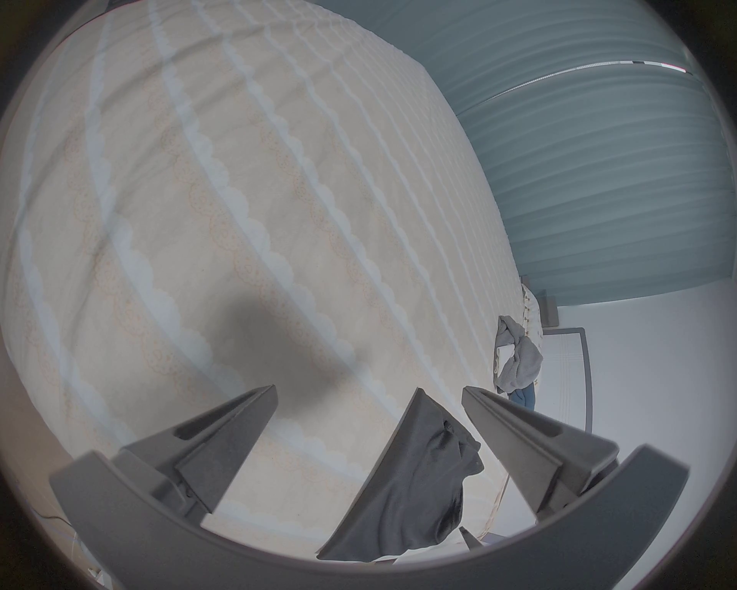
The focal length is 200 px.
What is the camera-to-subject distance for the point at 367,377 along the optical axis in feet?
0.594

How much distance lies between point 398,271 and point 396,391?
136mm

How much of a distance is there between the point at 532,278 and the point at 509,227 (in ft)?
1.766

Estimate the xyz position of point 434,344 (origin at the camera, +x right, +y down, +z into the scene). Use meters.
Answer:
(0.094, 0.070, 0.268)

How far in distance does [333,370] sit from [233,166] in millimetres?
180

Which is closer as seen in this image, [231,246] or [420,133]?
[231,246]

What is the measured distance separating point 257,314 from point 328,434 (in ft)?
0.370

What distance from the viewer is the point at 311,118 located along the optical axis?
6.52 inches

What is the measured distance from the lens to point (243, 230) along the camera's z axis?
4.75 inches

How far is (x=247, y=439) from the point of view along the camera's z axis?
0.062 metres

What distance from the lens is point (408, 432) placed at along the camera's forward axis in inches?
7.84

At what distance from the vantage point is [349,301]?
0.581 feet

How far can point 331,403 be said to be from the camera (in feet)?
0.494

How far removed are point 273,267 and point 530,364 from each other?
676 millimetres

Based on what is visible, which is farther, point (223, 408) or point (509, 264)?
point (509, 264)

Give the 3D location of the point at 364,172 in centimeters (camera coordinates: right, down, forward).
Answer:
(-0.4, -14.4, 21.1)

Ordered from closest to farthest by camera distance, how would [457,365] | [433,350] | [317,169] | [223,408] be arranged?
[223,408]
[317,169]
[433,350]
[457,365]

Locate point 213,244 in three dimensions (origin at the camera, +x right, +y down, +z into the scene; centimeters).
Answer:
(-9.9, -3.2, 10.6)

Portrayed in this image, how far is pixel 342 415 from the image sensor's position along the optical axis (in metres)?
0.156

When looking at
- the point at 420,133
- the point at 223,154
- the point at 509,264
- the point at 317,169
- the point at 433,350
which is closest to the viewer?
the point at 223,154

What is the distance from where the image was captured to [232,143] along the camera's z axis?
11.4cm

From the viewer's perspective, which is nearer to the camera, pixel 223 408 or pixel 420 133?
pixel 223 408

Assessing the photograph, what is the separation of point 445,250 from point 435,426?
0.276 meters
